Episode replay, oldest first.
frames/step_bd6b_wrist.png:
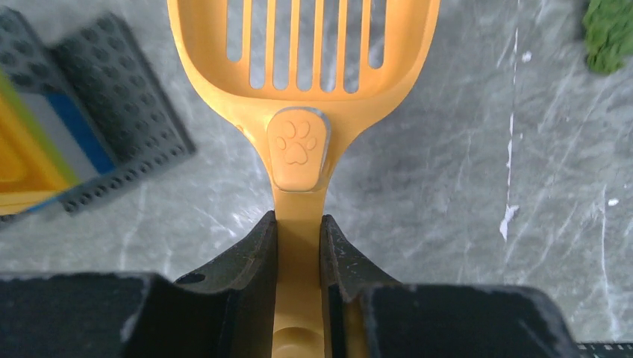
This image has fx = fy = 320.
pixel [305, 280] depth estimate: 13.6 centimeters
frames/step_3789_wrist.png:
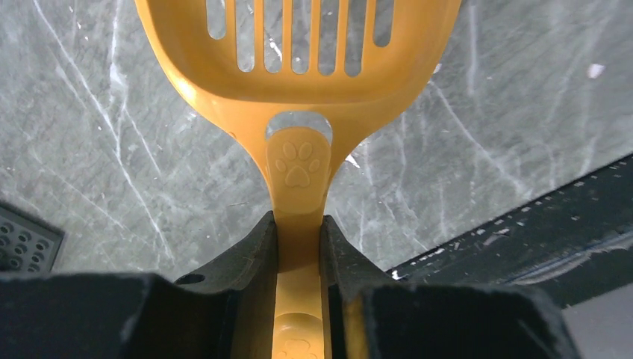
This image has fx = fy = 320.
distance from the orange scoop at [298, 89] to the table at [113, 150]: 21.3 centimeters
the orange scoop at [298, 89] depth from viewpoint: 12.8 centimeters
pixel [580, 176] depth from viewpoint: 24.7 centimeters
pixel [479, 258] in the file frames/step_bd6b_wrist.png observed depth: 28.5 centimeters
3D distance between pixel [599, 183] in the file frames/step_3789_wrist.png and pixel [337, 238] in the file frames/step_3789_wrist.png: 25.4 centimeters
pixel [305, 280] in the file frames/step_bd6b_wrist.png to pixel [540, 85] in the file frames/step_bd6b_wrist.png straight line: 24.5 centimeters
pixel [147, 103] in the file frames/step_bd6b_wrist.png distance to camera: 26.1 centimeters
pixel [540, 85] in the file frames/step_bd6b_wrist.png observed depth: 25.2 centimeters
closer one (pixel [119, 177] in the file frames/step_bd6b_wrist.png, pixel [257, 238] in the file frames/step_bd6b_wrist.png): Pixel [257, 238] in the file frames/step_bd6b_wrist.png
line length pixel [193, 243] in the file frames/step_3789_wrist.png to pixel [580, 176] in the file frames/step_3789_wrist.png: 33.0 centimeters
